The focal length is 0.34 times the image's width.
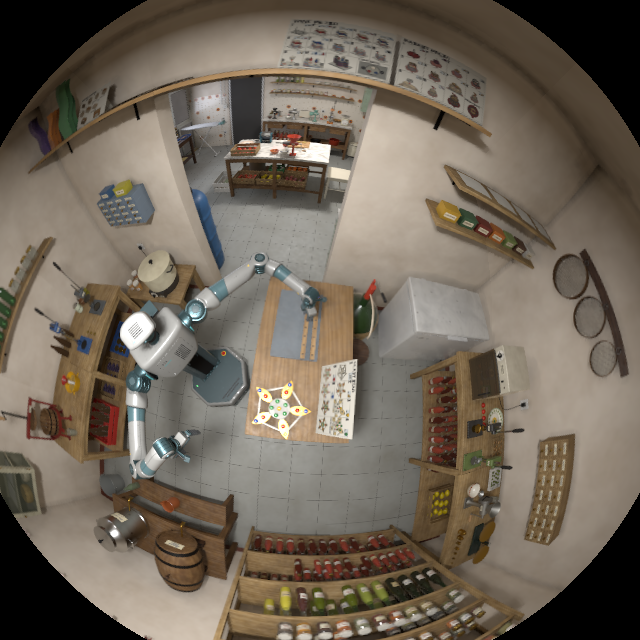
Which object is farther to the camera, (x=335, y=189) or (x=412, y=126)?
(x=335, y=189)

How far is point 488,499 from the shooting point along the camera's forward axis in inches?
32.75

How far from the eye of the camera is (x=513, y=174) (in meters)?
0.77

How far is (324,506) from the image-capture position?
1.62 metres

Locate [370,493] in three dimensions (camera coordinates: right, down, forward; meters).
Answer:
(0.519, 1.781, 1.716)

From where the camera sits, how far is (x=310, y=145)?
2.85 metres

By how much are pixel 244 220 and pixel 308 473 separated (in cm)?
338.8

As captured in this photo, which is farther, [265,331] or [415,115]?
[265,331]

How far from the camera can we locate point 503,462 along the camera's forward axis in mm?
1141

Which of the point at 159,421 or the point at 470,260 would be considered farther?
the point at 159,421

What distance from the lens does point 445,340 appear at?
1.74 meters

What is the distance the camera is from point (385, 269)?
6.202ft

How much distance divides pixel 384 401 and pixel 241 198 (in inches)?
146.46

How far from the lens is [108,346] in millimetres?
1666

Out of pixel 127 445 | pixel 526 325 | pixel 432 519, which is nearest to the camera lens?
pixel 526 325

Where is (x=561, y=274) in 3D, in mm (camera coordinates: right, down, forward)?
(1760, -332, 864)

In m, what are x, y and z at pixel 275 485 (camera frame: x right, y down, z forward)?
(-0.429, 1.594, 1.662)

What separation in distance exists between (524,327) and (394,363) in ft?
4.76

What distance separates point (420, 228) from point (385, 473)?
90.96 inches

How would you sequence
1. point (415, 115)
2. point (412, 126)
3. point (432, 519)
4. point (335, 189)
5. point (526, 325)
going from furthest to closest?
point (335, 189) > point (432, 519) > point (526, 325) > point (412, 126) > point (415, 115)

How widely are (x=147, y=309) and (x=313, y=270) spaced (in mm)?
2092

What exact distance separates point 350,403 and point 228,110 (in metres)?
6.44

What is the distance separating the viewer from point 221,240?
108.21 inches
